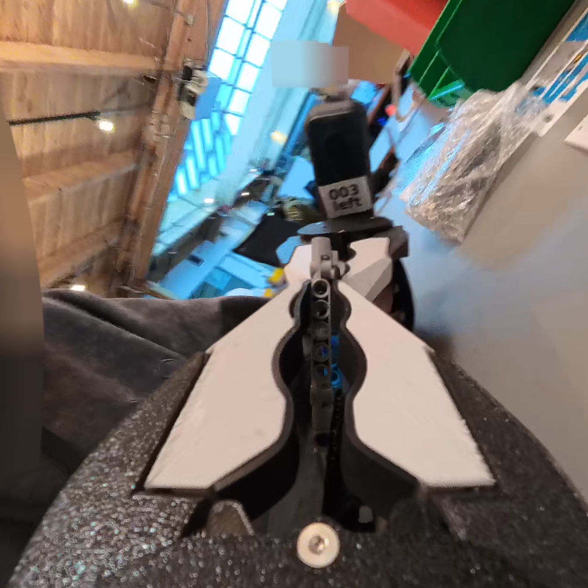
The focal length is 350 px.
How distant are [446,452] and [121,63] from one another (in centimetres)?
500.6

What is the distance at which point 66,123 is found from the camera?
13.429 feet

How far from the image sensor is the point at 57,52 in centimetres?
347.3

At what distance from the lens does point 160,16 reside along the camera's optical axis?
4575 millimetres

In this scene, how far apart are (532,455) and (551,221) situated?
208 mm

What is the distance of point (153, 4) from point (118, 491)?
5590 mm

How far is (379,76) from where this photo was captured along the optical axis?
1.21m

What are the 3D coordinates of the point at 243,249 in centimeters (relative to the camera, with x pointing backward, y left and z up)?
(-145.2, 18.8, 16.0)

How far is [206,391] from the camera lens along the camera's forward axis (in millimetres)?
83

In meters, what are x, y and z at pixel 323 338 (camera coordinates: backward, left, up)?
(-0.138, -0.013, -0.019)

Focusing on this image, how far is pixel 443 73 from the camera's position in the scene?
0.57m

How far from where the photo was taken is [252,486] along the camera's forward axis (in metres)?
0.07

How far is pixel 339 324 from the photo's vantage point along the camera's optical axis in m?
0.13

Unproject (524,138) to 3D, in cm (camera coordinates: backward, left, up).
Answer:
(-29.4, -19.7, 12.8)

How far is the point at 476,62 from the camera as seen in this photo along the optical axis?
0.39 metres

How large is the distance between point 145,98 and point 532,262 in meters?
5.75

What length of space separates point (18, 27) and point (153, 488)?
170.85 inches

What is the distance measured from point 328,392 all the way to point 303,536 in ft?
0.28
